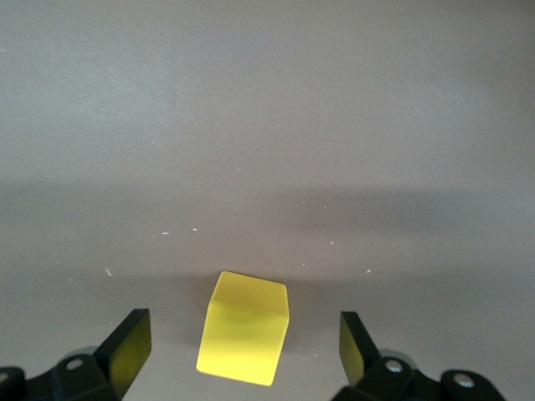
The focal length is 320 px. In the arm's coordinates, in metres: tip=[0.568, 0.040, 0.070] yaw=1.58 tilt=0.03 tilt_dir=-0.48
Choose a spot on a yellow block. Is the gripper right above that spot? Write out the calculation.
Yellow block: at (244, 327)
Spot straight below the gripper: (255, 268)
Gap right in the picture ≈ -0.005 m
Gap up in the picture ≈ -0.020 m
Picture right, in the arm's axes = (cos(yaw), sin(yaw)) = (cos(1.58), sin(1.58)) = (-0.009, 1.000)
Picture up, in the arm's axes = (-sin(yaw), cos(yaw)) = (-1.000, -0.009)
Move = gap right × picture right + gap up × picture up = -0.005 × (-0.009, 1.000) + (-0.020) × (-1.000, -0.009) = (0.020, -0.005) m
New position = tip + move = (0.568, 0.040) + (0.020, -0.005) = (0.588, 0.035) m
Distance to move = √(0.020² + (-0.005)²) = 0.021 m
Lined up (within 0.02 m)? 0.021 ≥ 0.02, so no
